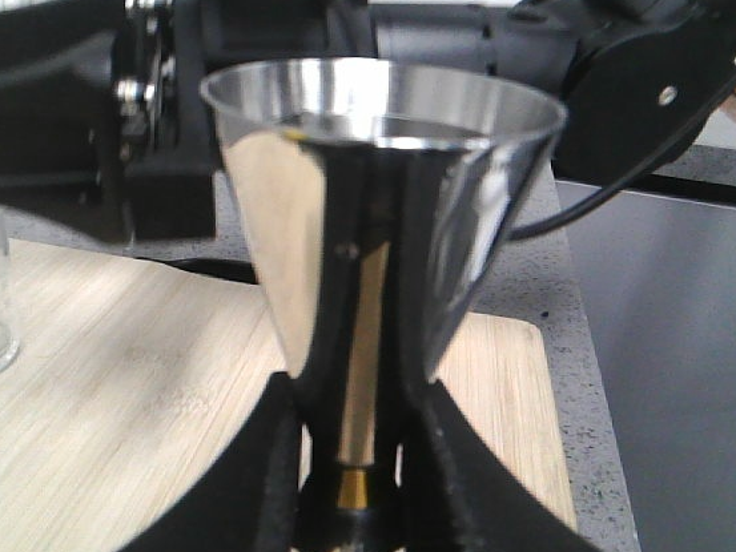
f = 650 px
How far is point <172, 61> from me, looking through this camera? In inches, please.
about 6.9 in
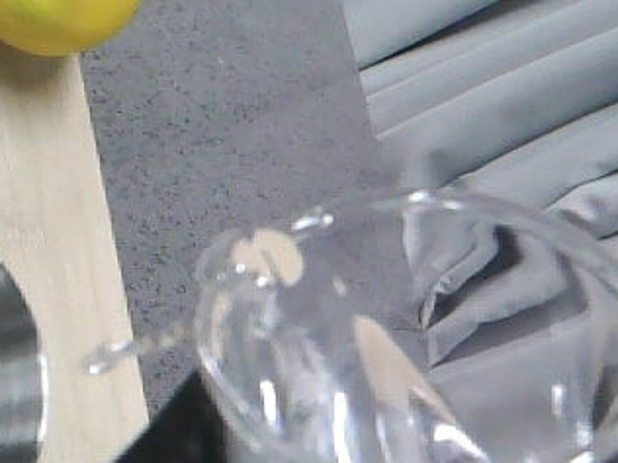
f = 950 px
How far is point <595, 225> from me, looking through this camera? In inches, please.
about 23.7 in
